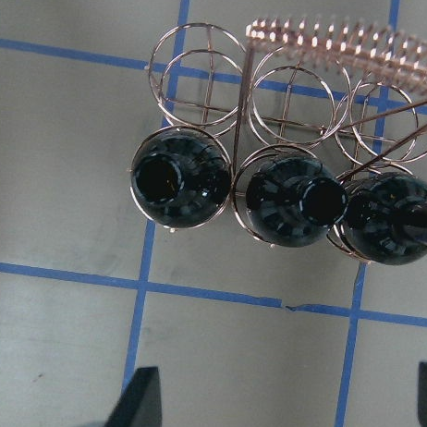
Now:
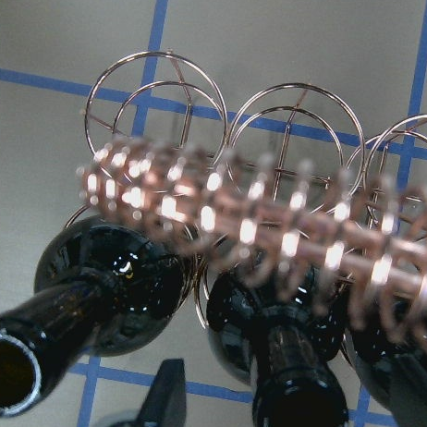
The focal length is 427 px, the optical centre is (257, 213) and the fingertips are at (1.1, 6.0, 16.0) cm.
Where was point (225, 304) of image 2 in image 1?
[260, 189]
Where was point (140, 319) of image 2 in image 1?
[201, 200]
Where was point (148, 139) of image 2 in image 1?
[179, 99]
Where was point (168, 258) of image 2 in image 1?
[221, 159]
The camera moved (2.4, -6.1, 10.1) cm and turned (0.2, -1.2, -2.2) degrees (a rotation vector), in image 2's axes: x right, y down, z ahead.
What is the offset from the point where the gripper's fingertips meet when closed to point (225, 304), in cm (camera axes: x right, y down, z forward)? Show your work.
Match in image 1: (260, 189)
Lens distortion: small
With the camera's turn undone = (260, 189) rotated by (-0.2, 1.2, 2.2) degrees = (270, 191)
Shift in y = 191 - 304 = -113 px
Pixels from centre = 191 - 213 = -22 px
Depth = (focal length * move down - pixels from centre * move ahead) / shift = (427 * (-6.1) - (-22) * 10.1) / (-113) = (-2604.7 - (-222.2)) / (-113) = -2382.5 / (-113) = 21.1 cm
Right of the camera = (x - centre x) * depth / focal length = (225 - 257) * 21.1 / 427 = -1.6 cm
Down from the camera = (y - centre y) * depth / focal length = (304 - 213) * 21.1 / 427 = 4.5 cm
Offset = (right, down, depth) - fingertips = (-1.6, 4.5, 21.1) - (1.1, 6.0, 16.0) = (-2.7, -1.5, 5.1) cm
Between the fingers? no
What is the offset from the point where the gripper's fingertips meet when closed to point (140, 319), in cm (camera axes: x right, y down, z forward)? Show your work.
Match in image 1: (201, 200)
Lens distortion: small
With the camera's turn undone = (201, 200) rotated by (-0.2, 1.2, 2.2) degrees = (211, 200)
Shift in y = 200 - 319 = -119 px
Pixels from centre = 200 - 213 = -13 px
Depth = (focal length * move down - pixels from centre * move ahead) / shift = (427 * (-6.1) - (-13) * 10.1) / (-119) = (-2604.7 - (-131.3)) / (-119) = -2473.4 / (-119) = 20.8 cm
Right of the camera = (x - centre x) * depth / focal length = (140 - 257) * 20.8 / 427 = -5.7 cm
Down from the camera = (y - centre y) * depth / focal length = (319 - 213) * 20.8 / 427 = 5.2 cm
Offset = (right, down, depth) - fingertips = (-5.7, 5.2, 20.8) - (1.1, 6.0, 16.0) = (-6.8, -0.8, 4.8) cm
Between the fingers? no
